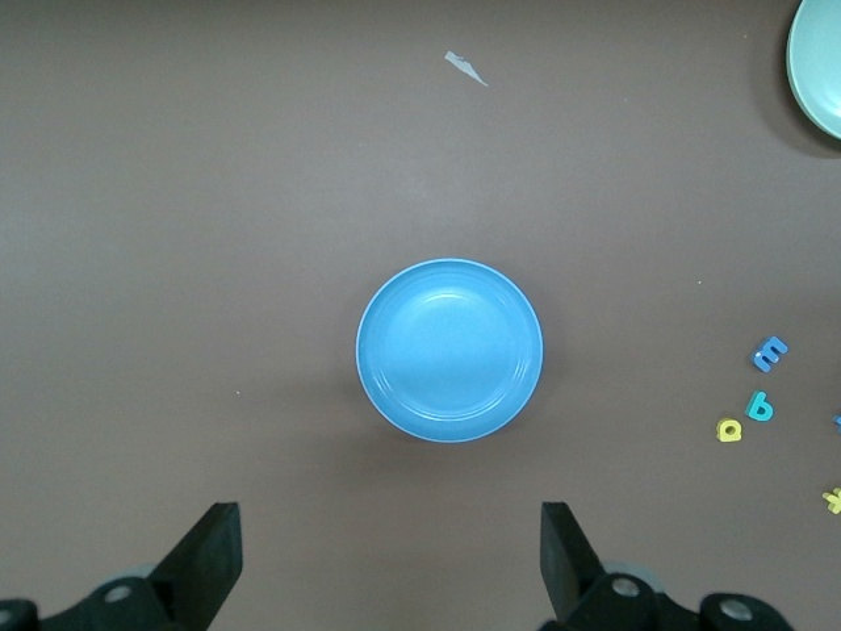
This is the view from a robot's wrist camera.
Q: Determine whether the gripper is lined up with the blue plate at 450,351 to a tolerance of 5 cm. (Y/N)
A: Y
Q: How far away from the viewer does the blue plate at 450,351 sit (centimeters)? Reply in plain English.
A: Somewhere near 56.1 cm.
